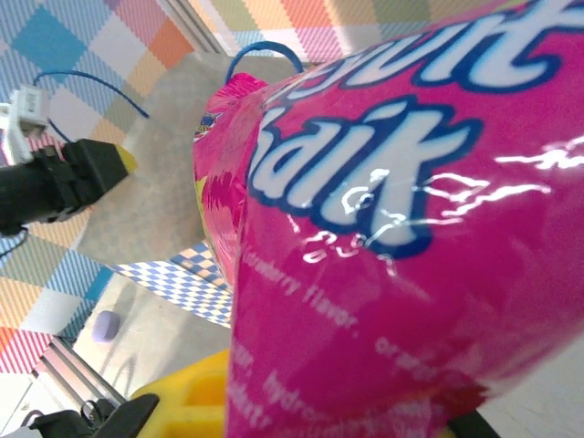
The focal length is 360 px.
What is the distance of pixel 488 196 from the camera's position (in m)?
0.048

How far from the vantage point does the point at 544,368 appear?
37.7cm

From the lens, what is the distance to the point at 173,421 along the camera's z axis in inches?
2.49

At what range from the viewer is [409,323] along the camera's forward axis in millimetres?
50

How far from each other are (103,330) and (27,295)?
0.573 ft

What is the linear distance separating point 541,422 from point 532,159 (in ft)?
1.455

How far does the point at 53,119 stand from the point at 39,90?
350mm

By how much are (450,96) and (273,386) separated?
5.3 cm

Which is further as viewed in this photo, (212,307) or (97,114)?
(97,114)

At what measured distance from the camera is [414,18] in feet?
1.820

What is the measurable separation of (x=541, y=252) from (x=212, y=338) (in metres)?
0.581

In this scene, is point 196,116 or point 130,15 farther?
point 130,15

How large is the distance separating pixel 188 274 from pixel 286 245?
28.5 cm

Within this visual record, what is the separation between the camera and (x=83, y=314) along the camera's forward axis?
0.786 meters

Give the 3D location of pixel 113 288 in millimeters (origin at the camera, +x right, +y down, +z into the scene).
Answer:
(-355, 140, 726)

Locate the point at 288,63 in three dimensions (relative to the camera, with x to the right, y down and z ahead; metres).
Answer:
(0.001, -0.159, 0.363)

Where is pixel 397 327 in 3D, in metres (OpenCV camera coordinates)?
(0.015, 0.015, 0.050)

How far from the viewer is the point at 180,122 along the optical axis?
1.567 ft

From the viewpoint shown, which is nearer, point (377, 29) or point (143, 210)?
point (143, 210)

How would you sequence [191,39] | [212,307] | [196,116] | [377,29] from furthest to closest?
[191,39], [377,29], [196,116], [212,307]

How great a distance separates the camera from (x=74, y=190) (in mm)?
338

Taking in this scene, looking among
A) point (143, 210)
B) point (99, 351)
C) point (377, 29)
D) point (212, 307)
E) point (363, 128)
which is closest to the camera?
point (363, 128)

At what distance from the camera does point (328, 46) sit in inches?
27.20
